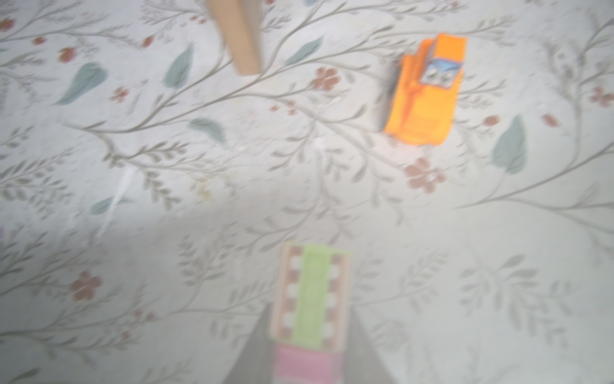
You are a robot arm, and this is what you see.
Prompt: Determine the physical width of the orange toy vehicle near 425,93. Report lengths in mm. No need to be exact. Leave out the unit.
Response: 29

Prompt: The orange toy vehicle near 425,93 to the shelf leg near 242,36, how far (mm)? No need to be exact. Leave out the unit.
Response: 91

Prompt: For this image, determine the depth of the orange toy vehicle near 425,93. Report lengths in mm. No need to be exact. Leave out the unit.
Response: 97

